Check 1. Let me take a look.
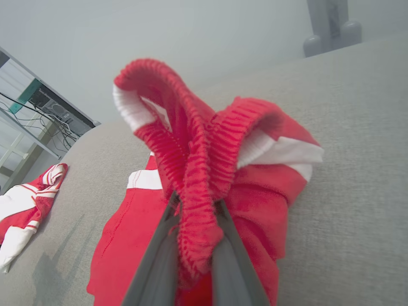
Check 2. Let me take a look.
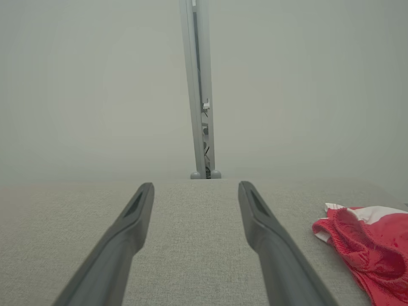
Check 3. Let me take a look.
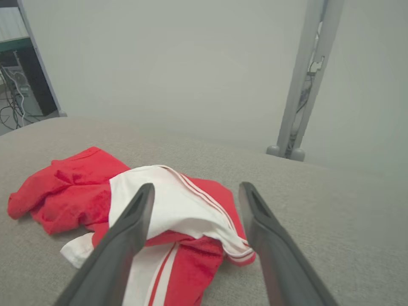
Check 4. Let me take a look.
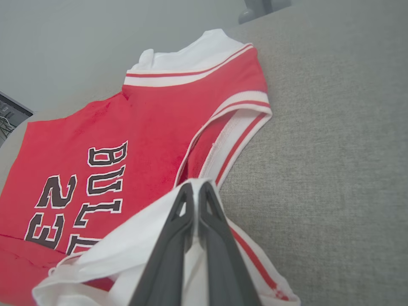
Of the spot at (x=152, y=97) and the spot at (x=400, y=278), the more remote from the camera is the spot at (x=152, y=97).
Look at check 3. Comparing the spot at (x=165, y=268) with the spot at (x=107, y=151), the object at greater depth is the spot at (x=107, y=151).
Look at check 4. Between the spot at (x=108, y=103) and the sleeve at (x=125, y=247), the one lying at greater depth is the spot at (x=108, y=103).
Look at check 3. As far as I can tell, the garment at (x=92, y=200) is 0.22 m from the camera.
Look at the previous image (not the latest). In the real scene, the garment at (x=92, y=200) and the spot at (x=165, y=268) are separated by 0.11 m, point to point.
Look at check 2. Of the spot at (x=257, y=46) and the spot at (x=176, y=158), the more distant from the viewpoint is the spot at (x=176, y=158).
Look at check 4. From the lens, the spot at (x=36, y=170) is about 0.28 m away.
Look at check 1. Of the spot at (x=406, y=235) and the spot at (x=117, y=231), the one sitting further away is the spot at (x=117, y=231).
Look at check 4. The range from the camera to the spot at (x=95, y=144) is 0.25 m.
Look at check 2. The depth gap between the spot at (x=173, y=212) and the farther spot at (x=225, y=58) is 0.29 m.
